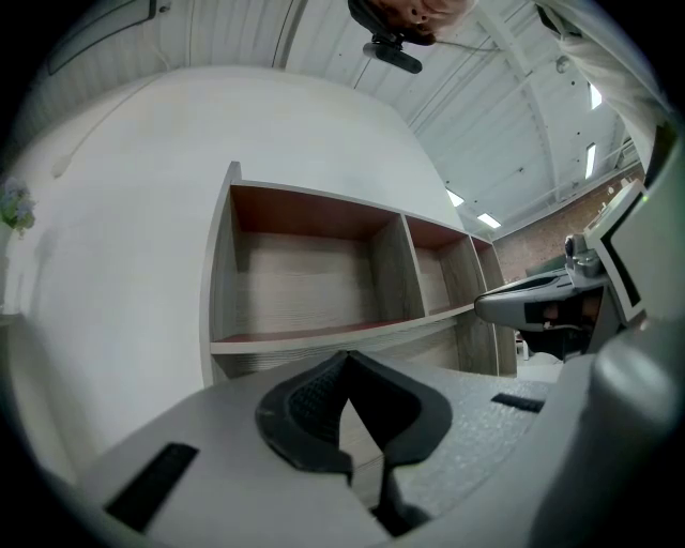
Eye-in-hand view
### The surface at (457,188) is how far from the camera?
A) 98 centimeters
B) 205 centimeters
B) 205 centimeters

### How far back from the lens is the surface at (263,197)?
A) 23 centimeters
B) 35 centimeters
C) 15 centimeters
A) 23 centimeters

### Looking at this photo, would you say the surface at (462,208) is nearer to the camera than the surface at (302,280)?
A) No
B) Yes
A) No

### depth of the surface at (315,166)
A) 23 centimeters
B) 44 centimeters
B) 44 centimeters

